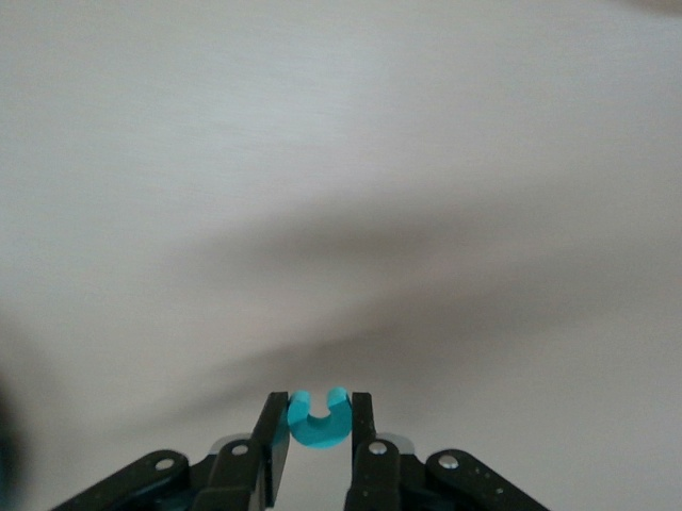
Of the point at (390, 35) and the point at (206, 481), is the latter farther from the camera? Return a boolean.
False
